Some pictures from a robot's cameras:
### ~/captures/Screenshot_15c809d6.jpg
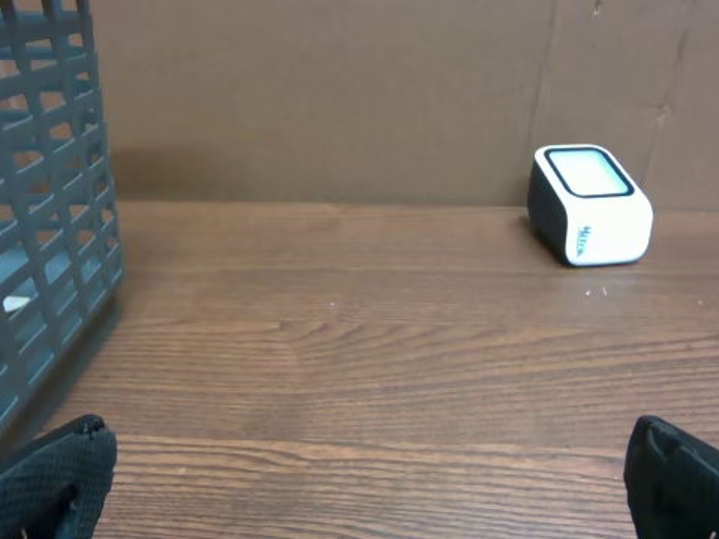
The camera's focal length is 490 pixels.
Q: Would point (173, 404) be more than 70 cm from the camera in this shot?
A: No
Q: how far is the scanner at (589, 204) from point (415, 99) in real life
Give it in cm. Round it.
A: Point (415, 99) and the scanner at (589, 204) sit about 23 cm from each other.
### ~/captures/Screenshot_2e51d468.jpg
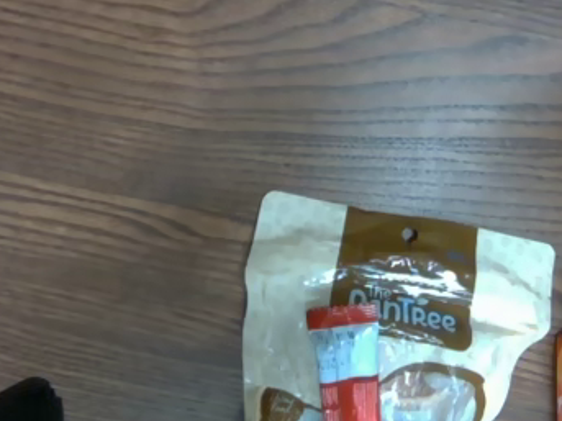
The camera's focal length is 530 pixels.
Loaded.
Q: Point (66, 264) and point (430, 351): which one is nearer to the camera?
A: Of point (66, 264) and point (430, 351), the camera is closer to point (430, 351).
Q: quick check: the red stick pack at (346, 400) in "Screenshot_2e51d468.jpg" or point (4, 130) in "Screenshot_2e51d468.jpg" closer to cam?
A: When the red stick pack at (346, 400) in "Screenshot_2e51d468.jpg" and point (4, 130) in "Screenshot_2e51d468.jpg" are compared by distance to the camera, the closer is the red stick pack at (346, 400) in "Screenshot_2e51d468.jpg".
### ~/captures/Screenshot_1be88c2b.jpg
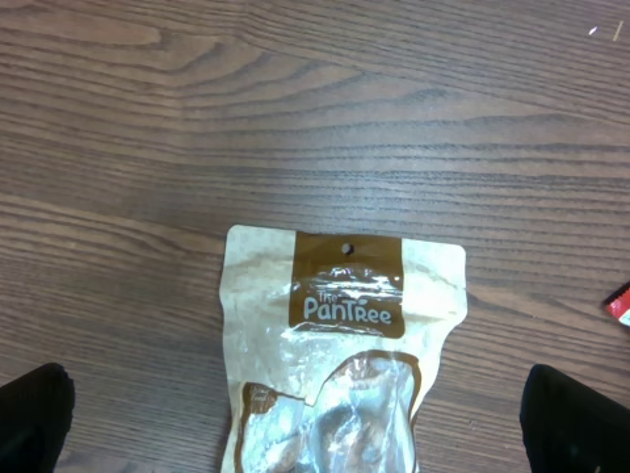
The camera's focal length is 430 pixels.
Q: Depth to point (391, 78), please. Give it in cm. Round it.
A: Measured from the camera, point (391, 78) is 28 cm away.
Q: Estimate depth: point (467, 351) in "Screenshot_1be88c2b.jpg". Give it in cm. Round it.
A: The distance between the lens and point (467, 351) in "Screenshot_1be88c2b.jpg" is 29 cm.
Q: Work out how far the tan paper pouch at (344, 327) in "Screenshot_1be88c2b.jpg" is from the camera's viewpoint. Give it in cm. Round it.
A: The tan paper pouch at (344, 327) in "Screenshot_1be88c2b.jpg" lies at roughly 26 cm from the camera.
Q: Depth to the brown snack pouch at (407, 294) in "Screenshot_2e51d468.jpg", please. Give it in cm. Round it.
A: In camera coordinates, the brown snack pouch at (407, 294) in "Screenshot_2e51d468.jpg" has a depth of 25 cm.
